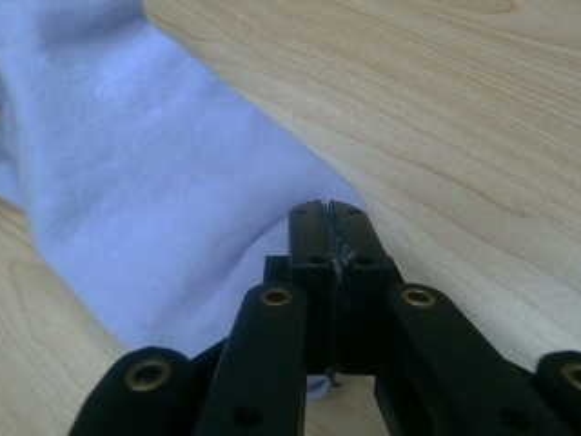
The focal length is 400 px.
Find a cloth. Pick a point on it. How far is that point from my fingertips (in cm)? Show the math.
Where the fingertips would meet: at (315, 240), depth: about 11.2 cm
Cloth: at (155, 177), depth: about 13.7 cm
Forward = object depth - fingertip depth = 13.7 - 11.2 = 2.5 cm
Right of the fingertips: about -5.4 cm
Down from the fingertips: about -2.1 cm
Straight-line distance = sqrt(forward^2 + right^2 + down^2) = sqrt(2.5^2 + (-5.4)^2 + (-2.1)^2) = 6.3 cm
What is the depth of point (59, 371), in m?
0.136
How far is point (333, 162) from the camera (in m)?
0.159
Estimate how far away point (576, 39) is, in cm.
17.2
